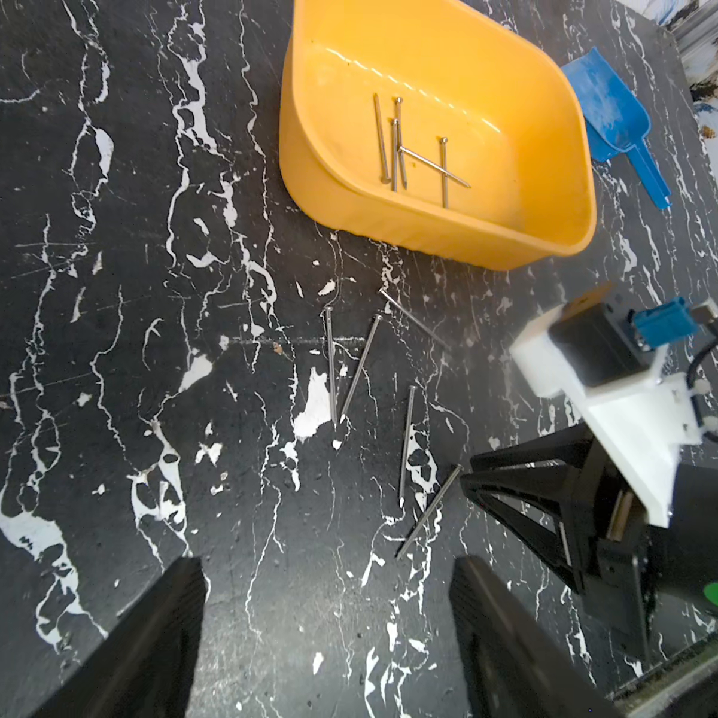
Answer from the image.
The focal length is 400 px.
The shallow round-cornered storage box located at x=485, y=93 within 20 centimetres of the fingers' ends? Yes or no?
no

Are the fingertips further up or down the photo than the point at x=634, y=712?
up

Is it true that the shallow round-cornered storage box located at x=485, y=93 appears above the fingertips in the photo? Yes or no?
yes

